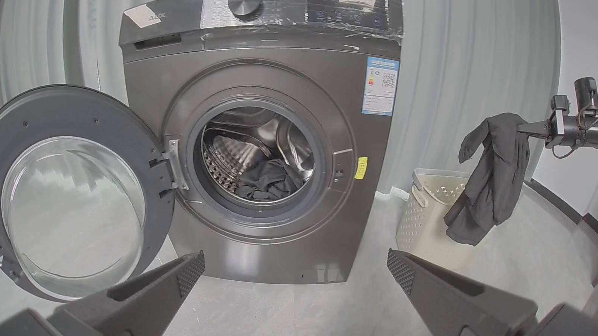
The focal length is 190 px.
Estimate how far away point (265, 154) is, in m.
0.725
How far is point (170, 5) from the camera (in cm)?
28.3
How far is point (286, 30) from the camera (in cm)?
30.7
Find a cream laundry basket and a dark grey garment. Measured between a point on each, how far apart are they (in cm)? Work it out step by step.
Cream laundry basket: at (423, 237), depth: about 57.7 cm
Dark grey garment: at (273, 179), depth: about 56.7 cm
Gap in the image plane: about 56.5 cm
Depth gap = 57.7 - 56.7 = 1.0 cm
Straight-line distance = sqrt(gap in the image plane^2 + depth gap^2) = sqrt(56.5^2 + 1.0^2) = 56.5 cm
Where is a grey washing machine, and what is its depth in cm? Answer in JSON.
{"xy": [245, 149], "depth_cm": 73.5}
